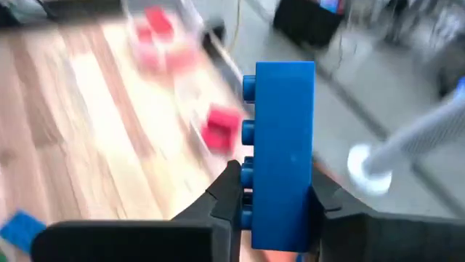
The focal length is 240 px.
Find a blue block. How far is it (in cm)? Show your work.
Pixel: (277, 152)
Edges: (253, 155), (311, 157)
Apparent span = √((311 - 253)² + (157 - 155)²) = 58 px
True span ≈ 1.9 cm
Depth = focal length × true span / apparent span = 240 × 1.9 / 58 = 7.9 cm
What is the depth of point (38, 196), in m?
0.325
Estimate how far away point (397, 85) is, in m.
2.093
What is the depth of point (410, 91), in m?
2.088
